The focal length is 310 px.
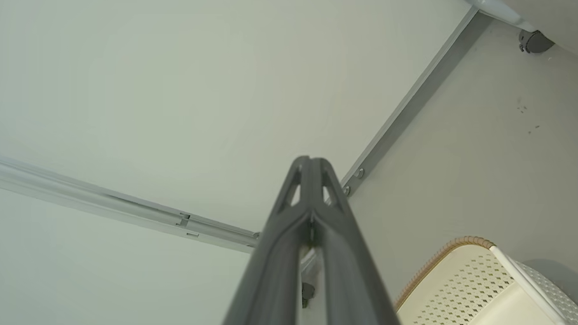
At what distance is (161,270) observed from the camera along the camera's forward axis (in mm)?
870

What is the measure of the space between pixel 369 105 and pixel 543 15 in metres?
0.524

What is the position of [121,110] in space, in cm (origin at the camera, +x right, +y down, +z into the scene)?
(-44.9, -13.9, 84.1)

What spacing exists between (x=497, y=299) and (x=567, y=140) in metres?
0.276

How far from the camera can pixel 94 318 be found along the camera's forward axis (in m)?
0.745

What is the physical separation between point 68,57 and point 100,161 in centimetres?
32.3

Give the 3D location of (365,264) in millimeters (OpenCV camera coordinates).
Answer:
(17, 22, 69)

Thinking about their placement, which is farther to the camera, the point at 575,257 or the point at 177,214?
the point at 177,214

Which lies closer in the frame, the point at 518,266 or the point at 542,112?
the point at 518,266

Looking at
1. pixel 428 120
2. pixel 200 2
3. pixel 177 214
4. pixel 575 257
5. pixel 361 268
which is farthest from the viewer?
pixel 177 214

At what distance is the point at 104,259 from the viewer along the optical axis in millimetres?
824

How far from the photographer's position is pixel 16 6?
26.15 inches

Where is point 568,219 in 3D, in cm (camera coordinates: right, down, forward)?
(41.3, 8.4, 44.1)

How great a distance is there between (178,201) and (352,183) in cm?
58.9

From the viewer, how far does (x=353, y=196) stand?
3.452 feet

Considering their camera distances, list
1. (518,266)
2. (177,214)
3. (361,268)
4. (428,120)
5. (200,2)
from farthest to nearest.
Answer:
(177,214) → (428,120) → (200,2) → (518,266) → (361,268)

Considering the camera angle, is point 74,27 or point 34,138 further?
point 34,138

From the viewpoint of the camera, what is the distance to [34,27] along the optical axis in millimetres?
694

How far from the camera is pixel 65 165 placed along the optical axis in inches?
37.42

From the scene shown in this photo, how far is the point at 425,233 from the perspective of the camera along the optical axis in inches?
27.65

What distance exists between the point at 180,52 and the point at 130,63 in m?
0.132

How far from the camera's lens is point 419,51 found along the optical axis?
0.740 meters

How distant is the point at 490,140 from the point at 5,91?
1163 mm
